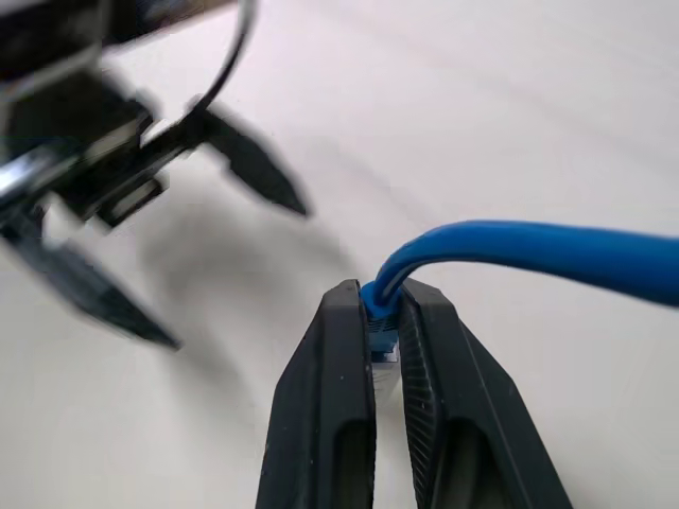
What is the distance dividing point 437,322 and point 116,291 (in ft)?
0.46

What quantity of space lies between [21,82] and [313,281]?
14.5 centimetres

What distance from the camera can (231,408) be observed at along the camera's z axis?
18.4 centimetres

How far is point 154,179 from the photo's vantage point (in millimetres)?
190

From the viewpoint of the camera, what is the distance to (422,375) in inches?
2.65

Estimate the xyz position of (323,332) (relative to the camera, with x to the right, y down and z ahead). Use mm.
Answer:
(-2, 13, 73)

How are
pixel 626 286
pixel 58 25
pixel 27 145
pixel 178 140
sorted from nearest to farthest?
pixel 626 286 < pixel 58 25 < pixel 27 145 < pixel 178 140

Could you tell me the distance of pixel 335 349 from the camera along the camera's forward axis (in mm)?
69

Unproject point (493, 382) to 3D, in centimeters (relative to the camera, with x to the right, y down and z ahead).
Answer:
(2.5, 2.0, 6.5)

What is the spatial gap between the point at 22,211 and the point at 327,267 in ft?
0.45

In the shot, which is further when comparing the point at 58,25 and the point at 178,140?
the point at 178,140

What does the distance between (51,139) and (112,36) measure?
0.147 ft

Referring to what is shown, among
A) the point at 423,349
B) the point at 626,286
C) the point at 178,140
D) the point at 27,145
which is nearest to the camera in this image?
the point at 626,286

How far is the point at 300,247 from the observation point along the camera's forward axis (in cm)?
23.8

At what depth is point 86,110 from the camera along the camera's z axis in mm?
153

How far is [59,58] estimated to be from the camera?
12.7cm

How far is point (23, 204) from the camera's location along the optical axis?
0.500 ft

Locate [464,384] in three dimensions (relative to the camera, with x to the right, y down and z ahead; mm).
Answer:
(20, 20, 64)

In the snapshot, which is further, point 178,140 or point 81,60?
point 178,140

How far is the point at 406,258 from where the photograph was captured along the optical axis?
7.2cm

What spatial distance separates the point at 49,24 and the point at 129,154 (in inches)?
2.37

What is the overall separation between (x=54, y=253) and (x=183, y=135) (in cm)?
8.0

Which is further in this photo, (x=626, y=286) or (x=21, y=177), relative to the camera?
(x=21, y=177)
